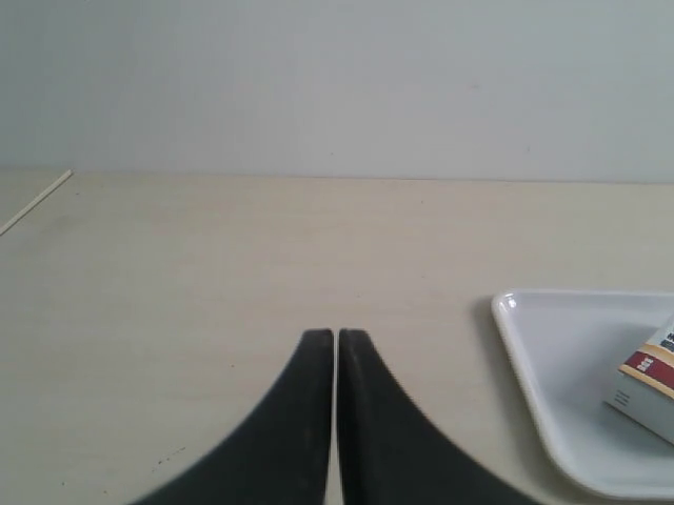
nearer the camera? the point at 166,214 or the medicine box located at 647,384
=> That's the medicine box located at 647,384.
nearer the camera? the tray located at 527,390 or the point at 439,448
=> That's the point at 439,448.
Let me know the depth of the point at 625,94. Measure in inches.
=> Maybe 24.2 inches.
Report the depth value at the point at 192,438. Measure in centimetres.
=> Roughly 33.0 centimetres from the viewpoint.
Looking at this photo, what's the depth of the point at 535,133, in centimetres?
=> Roughly 64.4 centimetres.
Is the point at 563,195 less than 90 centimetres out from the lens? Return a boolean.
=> true
